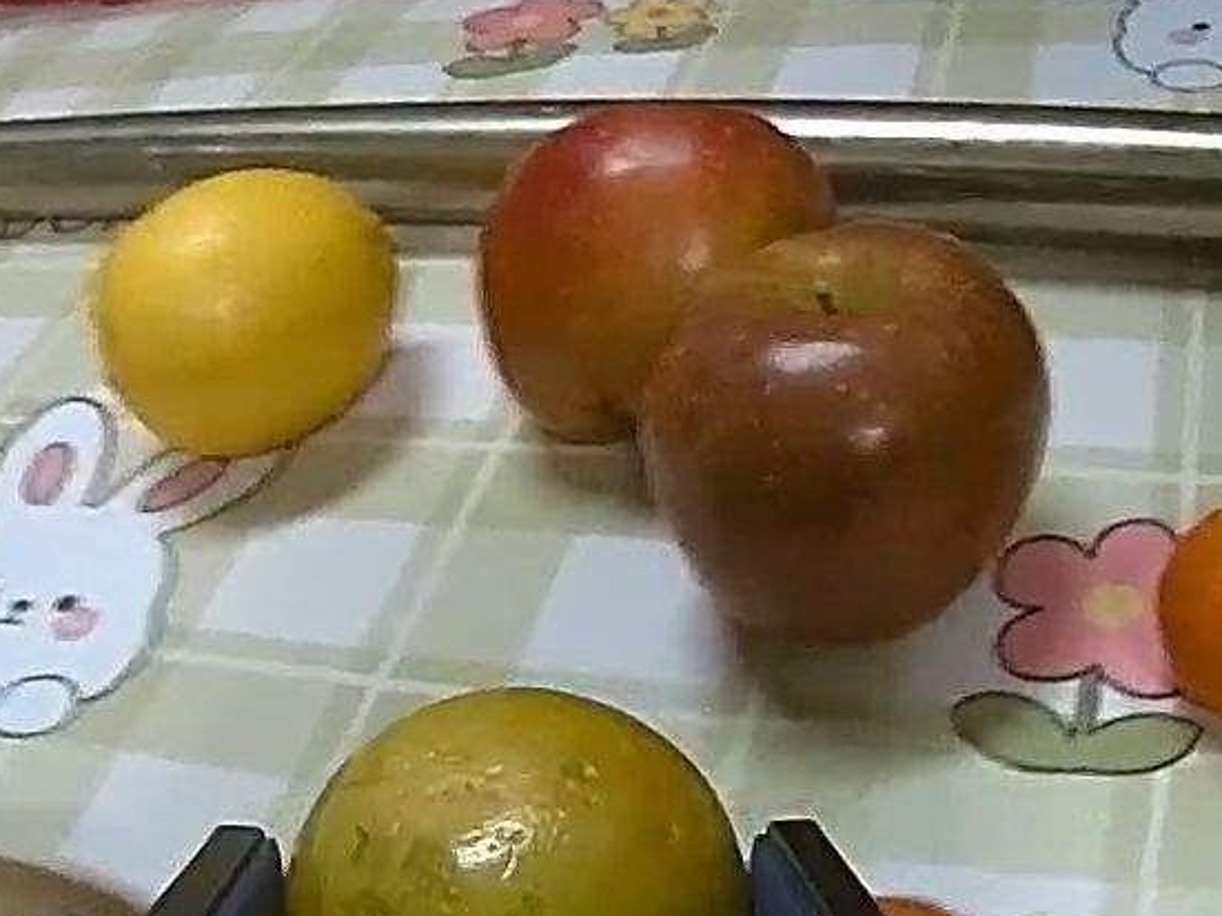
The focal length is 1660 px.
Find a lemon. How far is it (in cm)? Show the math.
Pixel: (240, 311)
Endpoints: (115, 390), (382, 227)
Size in pixels = sqrt((382 - 115)^2 + (390 - 227)^2) = 313 px
Real size: about 6.2 cm
Distance = focal length * real size / size in pixels = 1660 * 6.2 / 313 = 32.9 cm
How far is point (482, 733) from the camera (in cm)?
14.1
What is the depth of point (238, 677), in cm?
29.4
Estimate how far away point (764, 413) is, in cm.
23.9
